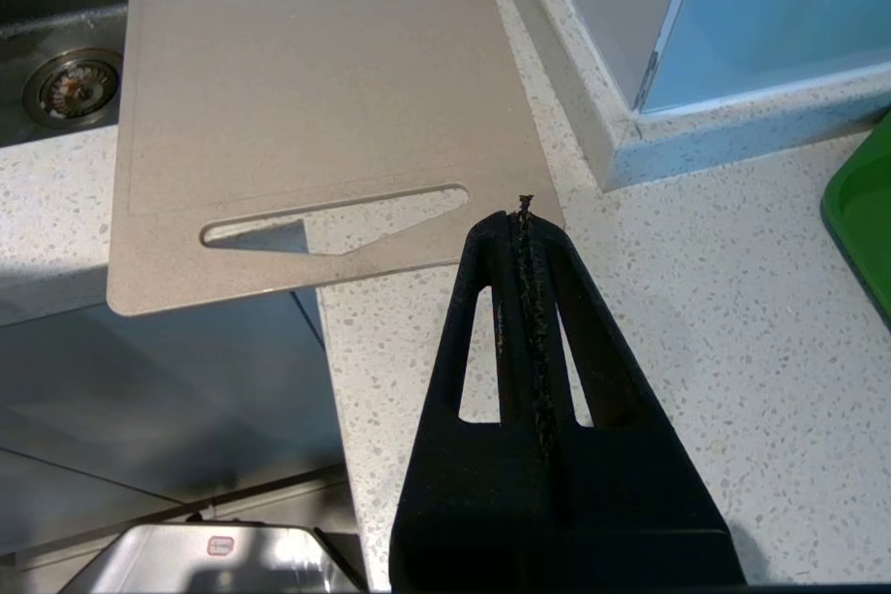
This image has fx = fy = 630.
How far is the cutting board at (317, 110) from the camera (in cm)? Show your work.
Real size ≈ 25.5 cm
Edges: (121, 110), (530, 110)
Apparent size = 530 − 121 = 409 px
Depth = focal length × real size / apparent size = 630 × 25.5 / 409 = 39.3 cm
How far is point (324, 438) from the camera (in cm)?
79.3
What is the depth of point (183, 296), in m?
0.331
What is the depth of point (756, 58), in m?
0.312
